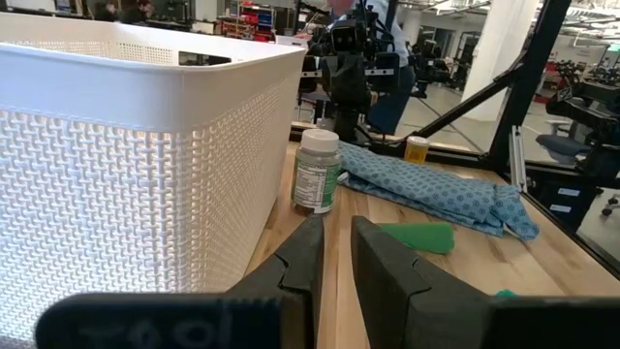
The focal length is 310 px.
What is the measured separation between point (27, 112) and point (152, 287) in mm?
91

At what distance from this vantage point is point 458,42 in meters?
4.95

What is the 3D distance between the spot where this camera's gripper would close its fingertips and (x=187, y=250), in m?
0.08

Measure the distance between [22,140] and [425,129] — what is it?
71.5 centimetres

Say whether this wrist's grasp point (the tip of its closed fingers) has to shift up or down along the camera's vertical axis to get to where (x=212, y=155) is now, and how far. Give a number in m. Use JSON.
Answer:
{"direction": "up", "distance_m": 0.029}

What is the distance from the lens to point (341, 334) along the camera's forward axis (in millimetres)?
271

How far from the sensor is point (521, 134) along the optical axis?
69.4 centimetres

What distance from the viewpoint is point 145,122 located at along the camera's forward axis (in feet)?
0.37

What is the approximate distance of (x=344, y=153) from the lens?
567mm

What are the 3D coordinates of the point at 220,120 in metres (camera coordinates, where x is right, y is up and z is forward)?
(-0.041, 0.026, 0.142)

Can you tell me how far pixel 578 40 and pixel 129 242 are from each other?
581.9 cm

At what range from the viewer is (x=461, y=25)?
4.85 metres

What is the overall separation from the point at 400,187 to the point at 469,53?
17.736 feet

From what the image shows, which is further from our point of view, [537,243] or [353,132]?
[353,132]

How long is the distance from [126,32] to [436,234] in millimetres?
536

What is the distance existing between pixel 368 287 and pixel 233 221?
0.15 m

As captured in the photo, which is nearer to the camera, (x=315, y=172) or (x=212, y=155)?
(x=212, y=155)

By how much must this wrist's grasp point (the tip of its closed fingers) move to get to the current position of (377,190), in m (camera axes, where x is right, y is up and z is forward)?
(0.100, -0.003, 0.422)

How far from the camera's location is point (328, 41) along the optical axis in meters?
0.56

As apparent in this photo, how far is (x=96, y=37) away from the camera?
1.409 feet

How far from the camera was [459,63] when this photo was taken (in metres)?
5.08

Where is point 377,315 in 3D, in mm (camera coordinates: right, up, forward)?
(16, -35, 79)

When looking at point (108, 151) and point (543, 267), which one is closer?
point (108, 151)

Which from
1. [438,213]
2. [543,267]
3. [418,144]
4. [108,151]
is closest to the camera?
[108,151]

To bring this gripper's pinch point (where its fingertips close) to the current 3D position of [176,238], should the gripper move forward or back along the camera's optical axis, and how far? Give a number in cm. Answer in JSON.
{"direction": "forward", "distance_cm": 3.2}

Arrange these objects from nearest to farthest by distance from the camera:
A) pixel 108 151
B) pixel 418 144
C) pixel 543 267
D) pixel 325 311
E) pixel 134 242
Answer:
pixel 108 151, pixel 134 242, pixel 325 311, pixel 543 267, pixel 418 144

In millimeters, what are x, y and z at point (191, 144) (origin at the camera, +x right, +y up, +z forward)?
(-48, 13, 125)
